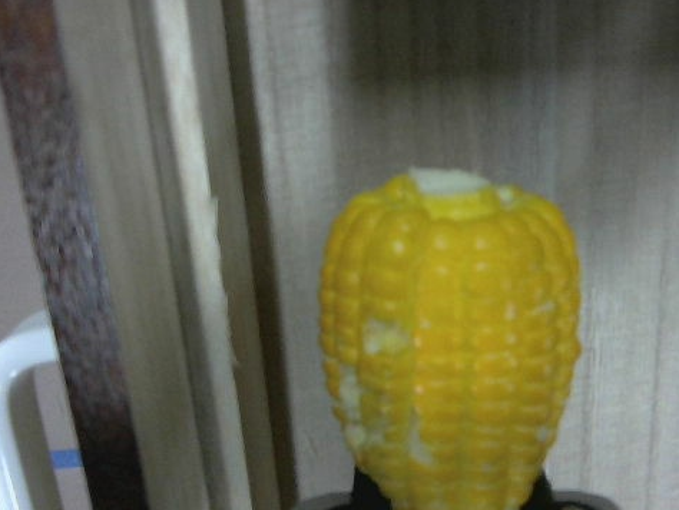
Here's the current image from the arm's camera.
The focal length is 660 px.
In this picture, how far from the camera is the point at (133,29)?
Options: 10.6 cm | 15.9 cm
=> 10.6 cm
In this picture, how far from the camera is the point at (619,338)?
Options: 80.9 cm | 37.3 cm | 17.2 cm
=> 17.2 cm
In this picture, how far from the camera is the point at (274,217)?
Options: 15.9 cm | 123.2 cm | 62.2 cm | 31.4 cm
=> 15.9 cm
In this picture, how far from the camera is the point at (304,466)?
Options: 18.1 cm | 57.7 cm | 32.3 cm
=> 18.1 cm
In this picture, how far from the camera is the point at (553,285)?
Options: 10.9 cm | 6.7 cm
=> 10.9 cm
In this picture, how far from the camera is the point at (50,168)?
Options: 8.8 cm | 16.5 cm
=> 8.8 cm
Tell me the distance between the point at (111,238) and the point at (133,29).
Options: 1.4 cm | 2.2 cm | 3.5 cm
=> 3.5 cm
